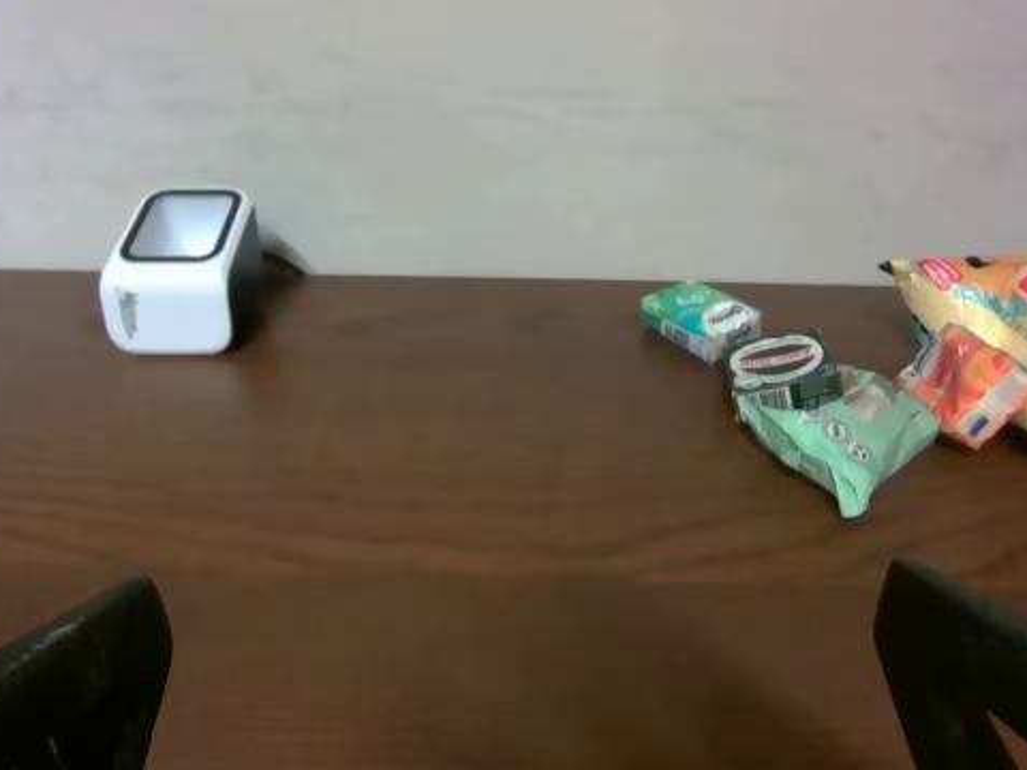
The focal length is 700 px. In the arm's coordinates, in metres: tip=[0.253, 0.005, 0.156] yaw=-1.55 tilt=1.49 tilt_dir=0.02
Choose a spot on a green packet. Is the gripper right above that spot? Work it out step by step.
Green packet: at (850, 439)
Where the gripper would land: below the image
Error right in the image ≈ 0.182 m
Error up in the image ≈ 0.244 m
Image right, in the arm's axes = (cos(yaw), sin(yaw)) = (cos(-1.55), sin(-1.55)) = (0.021, -1.000)
Image up, in the arm's axes = (-sin(yaw), cos(yaw)) = (1.000, 0.021)
Move = error right × image right + error up × image up = 0.182 × (0.021, -1.000) + 0.244 × (1.000, 0.021) = (0.248, -0.177) m
Target = tip + move = (0.253, 0.005) + (0.248, -0.177) = (0.501, -0.172) m
Distance to move = √(0.248² + (-0.177)²) = 0.305 m
Lined up (within 0.02 m)? 0.305 ≥ 0.02, so no
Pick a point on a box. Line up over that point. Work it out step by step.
Box: at (698, 317)
Where the gripper would land: below the image
Error right in the image ≈ 0.136 m
Error up in the image ≈ 0.401 m
Image right, in the arm's axes = (cos(yaw), sin(yaw)) = (cos(-1.55), sin(-1.55)) = (0.021, -1.000)
Image up, in the arm's axes = (-sin(yaw), cos(yaw)) = (1.000, 0.021)
Move = error right × image right + error up × image up = 0.136 × (0.021, -1.000) + 0.401 × (1.000, 0.021) = (0.404, -0.128) m
Target = tip + move = (0.253, 0.005) + (0.404, -0.128) = (0.657, -0.123) m
Distance to move = √(0.404² + (-0.128)²) = 0.424 m
Lined up before moving (within 0.02 m)? 0.424 ≥ 0.02, so no
